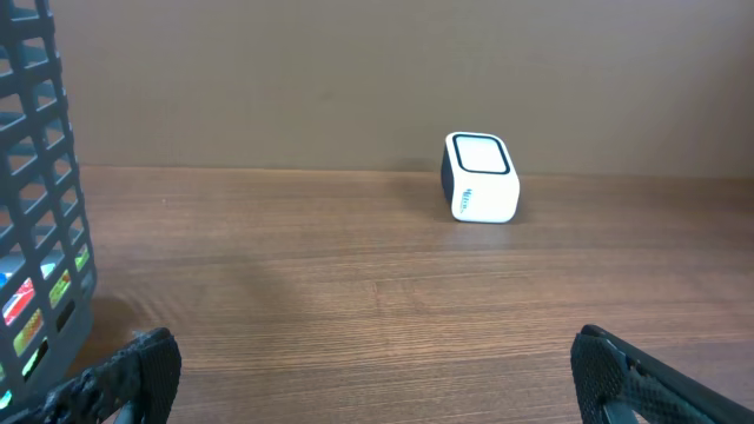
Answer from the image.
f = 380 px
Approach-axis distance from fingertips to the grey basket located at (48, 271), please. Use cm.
around 13.3 cm

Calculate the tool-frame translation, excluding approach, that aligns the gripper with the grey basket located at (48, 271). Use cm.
21.4 cm left, then 7.0 cm down

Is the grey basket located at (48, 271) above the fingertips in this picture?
yes

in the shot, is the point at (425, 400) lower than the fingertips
yes

